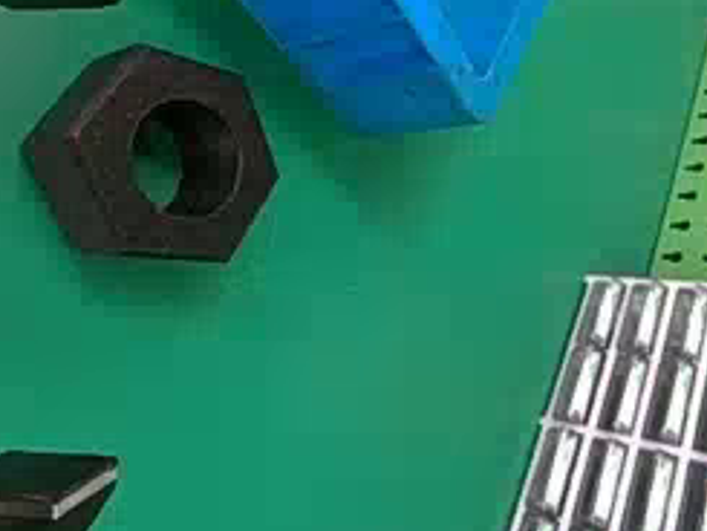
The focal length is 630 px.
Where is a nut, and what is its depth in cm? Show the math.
Location: (142, 88)
Opposite edges: (143, 256), (158, 49)
Size in the image = sqrt((158 - 143)^2 + (256 - 49)^2) = 208 px
Real size: about 8.4 cm
Distance = focal length * real size / size in the image = 630 * 8.4 / 208 = 25.4 cm
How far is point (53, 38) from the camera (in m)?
0.270
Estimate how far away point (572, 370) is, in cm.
60.1
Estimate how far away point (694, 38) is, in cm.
94.5
